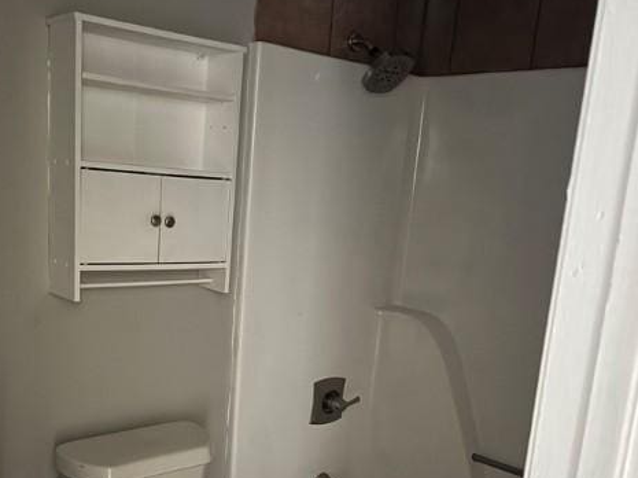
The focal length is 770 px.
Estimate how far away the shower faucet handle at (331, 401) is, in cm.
256.6
